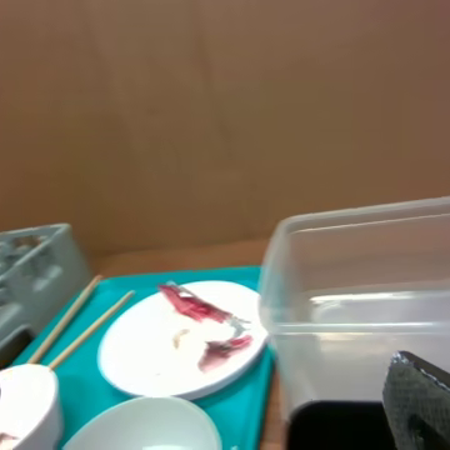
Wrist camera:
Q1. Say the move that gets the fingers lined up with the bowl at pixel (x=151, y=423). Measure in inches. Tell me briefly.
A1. Move 1.2 inches to the left and 8.2 inches down.

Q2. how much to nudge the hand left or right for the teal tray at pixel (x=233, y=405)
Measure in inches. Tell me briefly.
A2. 1.5 inches to the right or so.

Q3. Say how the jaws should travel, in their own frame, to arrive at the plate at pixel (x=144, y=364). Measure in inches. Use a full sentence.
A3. Go 1.9 inches to the left, 9.3 inches down and 9.8 inches forward.

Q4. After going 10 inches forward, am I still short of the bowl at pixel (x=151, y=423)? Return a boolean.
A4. False

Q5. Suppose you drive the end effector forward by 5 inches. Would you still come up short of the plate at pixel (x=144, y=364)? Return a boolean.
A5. True

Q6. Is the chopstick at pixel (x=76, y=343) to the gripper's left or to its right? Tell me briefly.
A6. Left, no doubt.

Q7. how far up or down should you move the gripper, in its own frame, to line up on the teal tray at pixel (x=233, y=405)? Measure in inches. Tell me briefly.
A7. Shift 8.6 inches down.

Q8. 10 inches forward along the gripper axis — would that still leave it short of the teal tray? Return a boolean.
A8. False

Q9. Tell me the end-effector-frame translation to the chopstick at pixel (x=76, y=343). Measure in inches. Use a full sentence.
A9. You'd move 5.5 inches to the left, 10.5 inches down and 12.4 inches forward.

